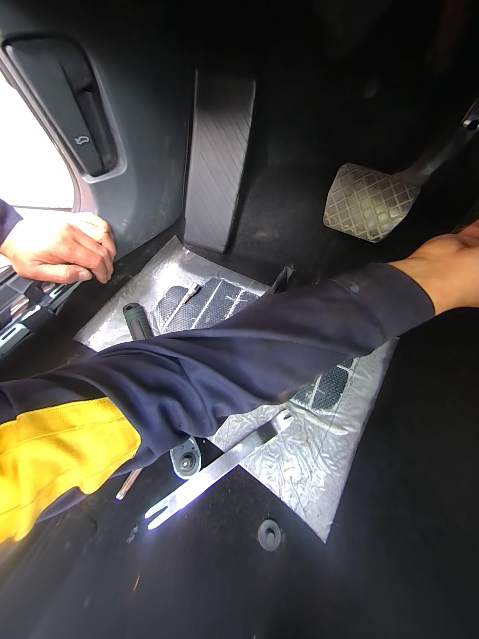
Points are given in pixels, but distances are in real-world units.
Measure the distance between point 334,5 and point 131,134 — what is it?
1.032 ft

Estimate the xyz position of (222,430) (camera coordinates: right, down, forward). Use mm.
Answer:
(-27, 176, 324)

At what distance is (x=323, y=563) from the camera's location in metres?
0.238

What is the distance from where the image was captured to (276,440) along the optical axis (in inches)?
12.23

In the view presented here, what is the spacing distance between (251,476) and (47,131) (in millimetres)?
541

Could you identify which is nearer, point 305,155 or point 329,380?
point 329,380

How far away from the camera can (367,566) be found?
0.211m

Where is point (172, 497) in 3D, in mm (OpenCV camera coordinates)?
(-91, 242, 277)

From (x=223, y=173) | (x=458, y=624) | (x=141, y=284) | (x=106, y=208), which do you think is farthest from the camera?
(x=141, y=284)

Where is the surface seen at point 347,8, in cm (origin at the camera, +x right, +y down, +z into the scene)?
(13.9, -40.1, 26.3)

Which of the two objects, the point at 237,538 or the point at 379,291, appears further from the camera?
the point at 237,538

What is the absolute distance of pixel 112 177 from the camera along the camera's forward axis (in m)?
0.320

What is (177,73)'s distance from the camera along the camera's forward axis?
29.6cm

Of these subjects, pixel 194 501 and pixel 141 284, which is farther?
pixel 141 284

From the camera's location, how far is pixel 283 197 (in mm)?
408

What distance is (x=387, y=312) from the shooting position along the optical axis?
0.185 m

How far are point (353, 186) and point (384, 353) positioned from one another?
0.268 metres

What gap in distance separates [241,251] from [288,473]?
0.411 metres

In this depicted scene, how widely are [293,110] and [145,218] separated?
1.063 feet

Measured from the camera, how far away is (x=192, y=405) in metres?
0.183

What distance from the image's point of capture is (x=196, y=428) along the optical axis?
189 millimetres

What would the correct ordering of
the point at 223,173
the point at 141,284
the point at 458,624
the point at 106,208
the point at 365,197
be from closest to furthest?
the point at 458,624, the point at 365,197, the point at 106,208, the point at 223,173, the point at 141,284

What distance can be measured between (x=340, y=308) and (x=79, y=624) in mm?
449
